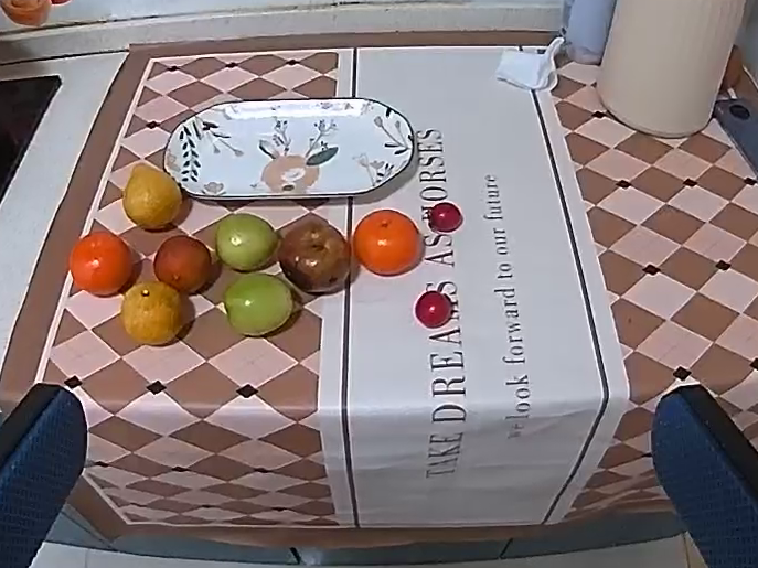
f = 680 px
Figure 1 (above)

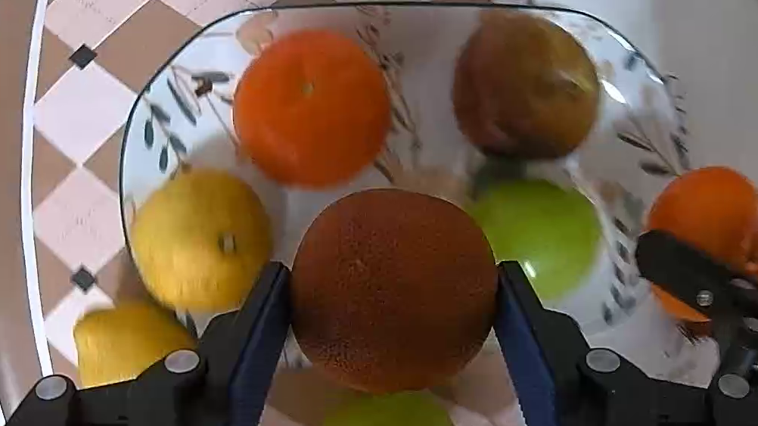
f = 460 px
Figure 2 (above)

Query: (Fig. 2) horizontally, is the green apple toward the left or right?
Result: Right.
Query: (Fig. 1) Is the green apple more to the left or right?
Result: Left.
